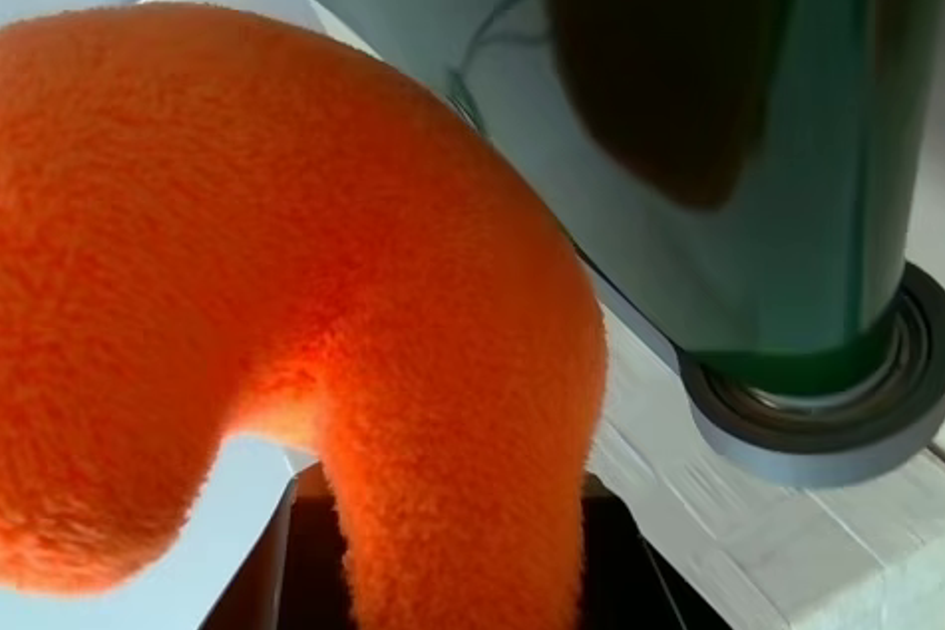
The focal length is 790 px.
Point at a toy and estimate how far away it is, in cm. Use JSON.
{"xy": [164, 229], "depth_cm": 6.3}
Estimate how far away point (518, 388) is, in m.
0.065
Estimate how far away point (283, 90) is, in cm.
6.9
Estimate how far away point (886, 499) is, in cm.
23.5
